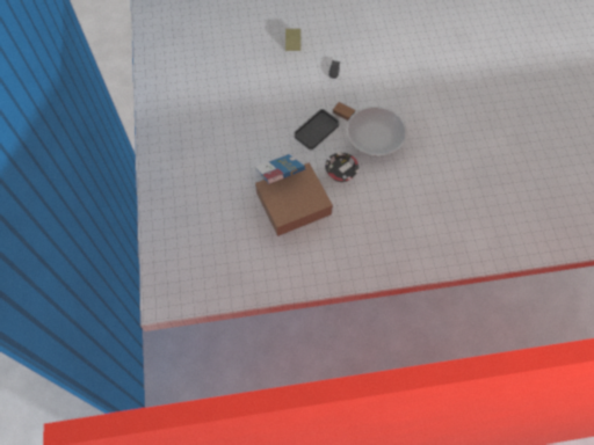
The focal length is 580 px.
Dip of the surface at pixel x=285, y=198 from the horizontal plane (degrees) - 0°
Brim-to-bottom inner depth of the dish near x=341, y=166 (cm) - 1 cm
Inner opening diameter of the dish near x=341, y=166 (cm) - 5 cm
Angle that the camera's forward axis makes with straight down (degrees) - 27°
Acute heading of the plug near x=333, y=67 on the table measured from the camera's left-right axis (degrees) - 79°
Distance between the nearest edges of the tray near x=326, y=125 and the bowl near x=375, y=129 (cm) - 2 cm
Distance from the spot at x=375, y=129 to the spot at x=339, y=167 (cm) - 11 cm
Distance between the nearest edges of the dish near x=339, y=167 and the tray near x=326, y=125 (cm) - 4 cm
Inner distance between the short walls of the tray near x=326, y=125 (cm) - 7 cm
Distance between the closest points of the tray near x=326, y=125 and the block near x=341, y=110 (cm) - 1 cm
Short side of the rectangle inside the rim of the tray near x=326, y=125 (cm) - 4 cm
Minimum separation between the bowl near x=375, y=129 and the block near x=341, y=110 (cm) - 1 cm
